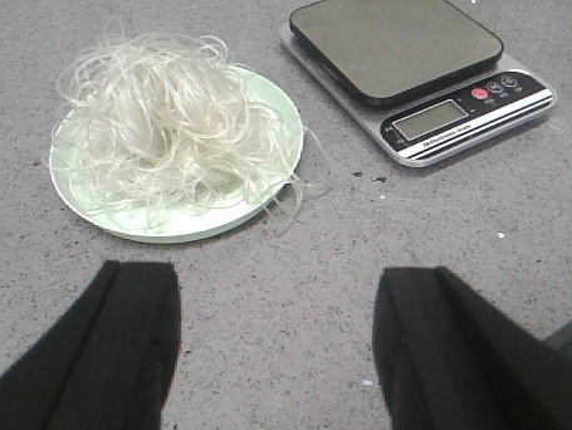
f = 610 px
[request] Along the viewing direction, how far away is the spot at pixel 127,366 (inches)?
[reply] The depth is 3.4 in.
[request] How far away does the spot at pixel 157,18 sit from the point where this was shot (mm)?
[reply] Depth: 590 mm.
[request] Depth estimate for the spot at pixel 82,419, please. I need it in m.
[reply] Close to 0.078 m.
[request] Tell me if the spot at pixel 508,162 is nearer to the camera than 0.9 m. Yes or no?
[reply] Yes
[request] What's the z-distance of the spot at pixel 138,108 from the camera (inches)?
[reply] Depth: 15.2 in.
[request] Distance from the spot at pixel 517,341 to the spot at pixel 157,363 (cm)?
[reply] That's roughly 5.3 cm.
